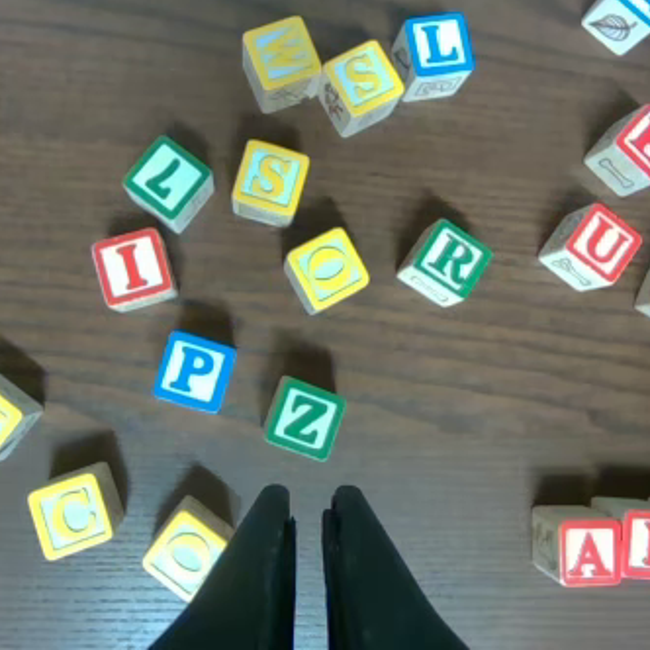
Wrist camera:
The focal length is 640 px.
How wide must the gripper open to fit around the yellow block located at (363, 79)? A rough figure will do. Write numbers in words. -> one inch
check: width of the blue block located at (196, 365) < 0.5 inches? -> no
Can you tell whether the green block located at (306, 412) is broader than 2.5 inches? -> no
